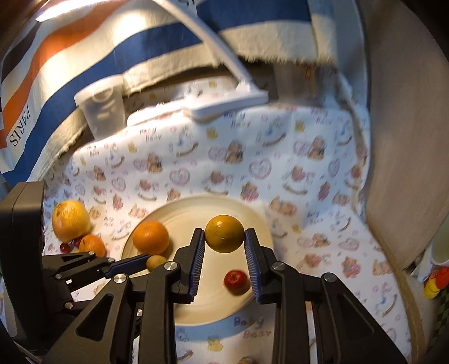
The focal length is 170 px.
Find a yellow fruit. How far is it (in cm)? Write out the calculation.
Location: (223, 233)
Endpoints: (204, 234), (244, 234)
Span in pixels = 244 - 204 = 40 px
Real span ≈ 2.7 cm
Depth = focal length · real span / span in pixels = 170 · 2.7 / 40 = 11.5 cm
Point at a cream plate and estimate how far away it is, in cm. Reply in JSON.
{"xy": [214, 303], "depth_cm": 15.2}
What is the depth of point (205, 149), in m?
0.250
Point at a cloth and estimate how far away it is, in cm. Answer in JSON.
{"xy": [298, 162], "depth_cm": 24.6}
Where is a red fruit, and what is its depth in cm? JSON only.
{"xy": [236, 281], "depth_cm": 15.5}
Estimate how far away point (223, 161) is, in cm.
26.2
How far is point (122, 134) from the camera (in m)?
0.239
